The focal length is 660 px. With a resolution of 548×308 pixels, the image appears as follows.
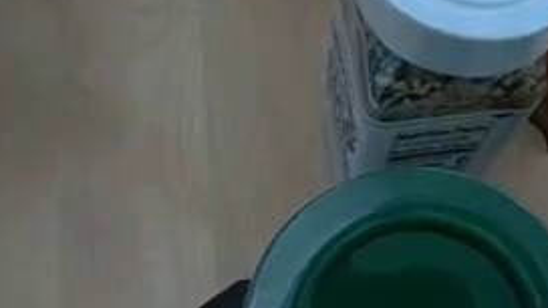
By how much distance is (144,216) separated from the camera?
36.7 cm

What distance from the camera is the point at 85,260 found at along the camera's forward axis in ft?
1.175

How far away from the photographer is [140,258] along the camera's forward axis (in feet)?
1.173

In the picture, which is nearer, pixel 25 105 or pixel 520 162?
pixel 520 162

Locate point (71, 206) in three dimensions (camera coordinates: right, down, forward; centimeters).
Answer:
(-11.0, 2.9, 37.1)

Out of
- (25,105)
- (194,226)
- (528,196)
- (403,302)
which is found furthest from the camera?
(25,105)

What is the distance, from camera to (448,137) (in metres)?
0.151

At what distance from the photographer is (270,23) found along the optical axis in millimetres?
242

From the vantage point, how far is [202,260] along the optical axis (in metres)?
0.356

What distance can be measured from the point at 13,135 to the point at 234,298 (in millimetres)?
327

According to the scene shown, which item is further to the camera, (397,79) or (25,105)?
(25,105)

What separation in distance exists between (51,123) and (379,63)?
296 mm

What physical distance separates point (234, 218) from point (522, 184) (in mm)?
186

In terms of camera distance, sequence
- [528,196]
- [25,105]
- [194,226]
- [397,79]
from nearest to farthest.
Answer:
[397,79]
[528,196]
[194,226]
[25,105]

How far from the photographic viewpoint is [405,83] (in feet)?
0.436

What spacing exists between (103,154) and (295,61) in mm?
182

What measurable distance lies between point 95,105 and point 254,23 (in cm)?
18.1

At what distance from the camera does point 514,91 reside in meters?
0.134

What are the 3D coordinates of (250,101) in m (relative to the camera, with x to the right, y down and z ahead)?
(-0.013, -0.031, 0.393)

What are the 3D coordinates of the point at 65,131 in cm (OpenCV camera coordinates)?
(-11.8, -1.2, 38.9)

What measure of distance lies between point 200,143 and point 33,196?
9.5cm

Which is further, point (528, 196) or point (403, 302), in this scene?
point (528, 196)

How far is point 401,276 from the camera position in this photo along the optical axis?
0.080m
